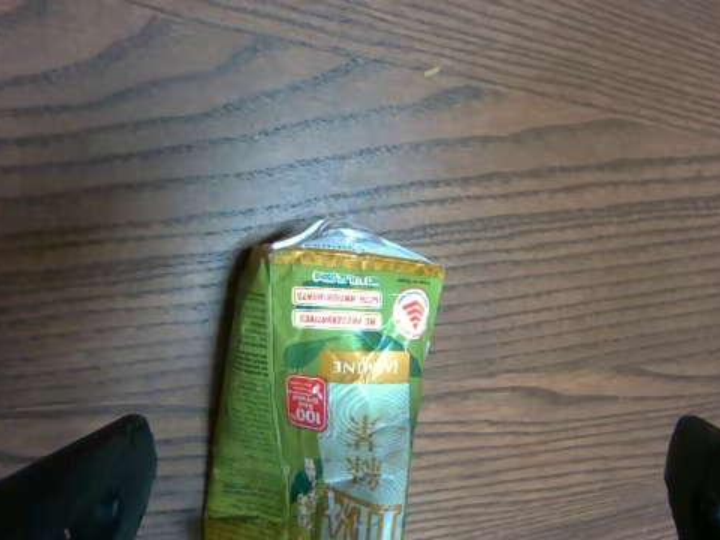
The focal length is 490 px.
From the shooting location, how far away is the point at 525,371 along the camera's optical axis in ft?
0.689

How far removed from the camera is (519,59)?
0.203 meters

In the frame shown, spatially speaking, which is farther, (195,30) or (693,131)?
(693,131)

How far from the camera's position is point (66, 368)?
0.152 meters

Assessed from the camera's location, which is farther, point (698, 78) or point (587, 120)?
point (698, 78)

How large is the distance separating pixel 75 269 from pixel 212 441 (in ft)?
0.226

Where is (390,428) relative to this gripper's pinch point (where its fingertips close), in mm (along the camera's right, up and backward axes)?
(1, -10, -39)

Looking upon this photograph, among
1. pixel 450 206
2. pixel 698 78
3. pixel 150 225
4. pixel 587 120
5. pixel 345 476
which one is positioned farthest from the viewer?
pixel 698 78

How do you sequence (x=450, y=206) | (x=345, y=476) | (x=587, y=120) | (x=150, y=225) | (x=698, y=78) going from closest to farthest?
1. (x=345, y=476)
2. (x=150, y=225)
3. (x=450, y=206)
4. (x=587, y=120)
5. (x=698, y=78)

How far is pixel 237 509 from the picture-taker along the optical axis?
15.6 cm

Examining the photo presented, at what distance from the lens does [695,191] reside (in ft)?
0.801

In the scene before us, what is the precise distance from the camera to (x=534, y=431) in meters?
0.213

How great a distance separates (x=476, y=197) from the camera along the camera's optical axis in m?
0.198

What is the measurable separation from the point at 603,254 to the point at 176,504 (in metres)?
0.204

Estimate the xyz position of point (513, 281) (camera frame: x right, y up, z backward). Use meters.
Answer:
(0.067, -0.005, -0.206)

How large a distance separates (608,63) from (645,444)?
0.629 feet

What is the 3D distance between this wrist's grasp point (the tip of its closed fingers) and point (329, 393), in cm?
4.0

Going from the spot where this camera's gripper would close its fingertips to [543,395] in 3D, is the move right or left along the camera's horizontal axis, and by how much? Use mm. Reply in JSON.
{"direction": "right", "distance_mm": 76}

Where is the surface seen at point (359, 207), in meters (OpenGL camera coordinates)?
(0.000, 0.023, -0.181)

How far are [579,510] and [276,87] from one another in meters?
0.230

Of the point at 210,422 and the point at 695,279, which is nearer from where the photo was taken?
the point at 210,422

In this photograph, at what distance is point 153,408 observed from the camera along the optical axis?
16.0 centimetres

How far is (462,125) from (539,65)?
0.162ft

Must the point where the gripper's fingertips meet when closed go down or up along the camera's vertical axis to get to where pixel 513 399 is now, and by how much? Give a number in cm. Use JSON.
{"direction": "down", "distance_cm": 2.3}

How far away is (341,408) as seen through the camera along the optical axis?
0.432 feet

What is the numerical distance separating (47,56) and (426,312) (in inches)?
5.19

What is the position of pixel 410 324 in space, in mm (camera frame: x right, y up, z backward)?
(14, -15, -137)
